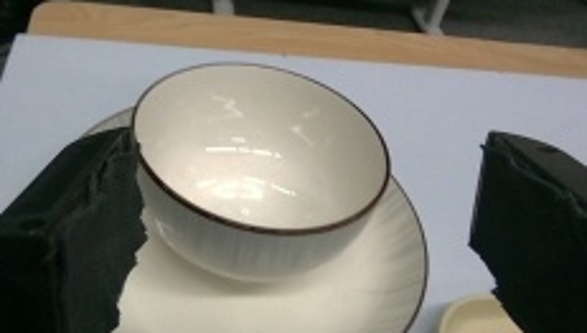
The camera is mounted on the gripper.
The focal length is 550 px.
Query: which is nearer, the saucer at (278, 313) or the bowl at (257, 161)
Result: saucer
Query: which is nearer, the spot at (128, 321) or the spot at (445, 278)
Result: spot at (128, 321)
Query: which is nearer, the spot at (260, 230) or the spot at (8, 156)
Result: spot at (260, 230)
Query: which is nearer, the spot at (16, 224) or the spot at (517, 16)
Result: spot at (16, 224)
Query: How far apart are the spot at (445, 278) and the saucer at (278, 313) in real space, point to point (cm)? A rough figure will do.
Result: 10
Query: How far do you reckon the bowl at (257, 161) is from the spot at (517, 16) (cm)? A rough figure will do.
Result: 215
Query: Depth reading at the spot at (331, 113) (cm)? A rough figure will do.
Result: 28
